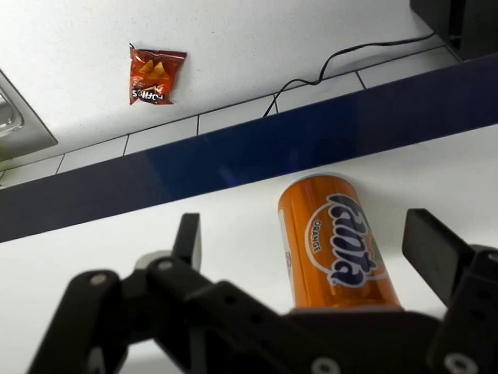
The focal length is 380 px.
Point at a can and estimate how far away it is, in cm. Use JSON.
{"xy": [337, 270], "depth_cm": 19.2}
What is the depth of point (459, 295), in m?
0.094
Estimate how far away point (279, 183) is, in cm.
25.7
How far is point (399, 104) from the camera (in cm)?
27.2
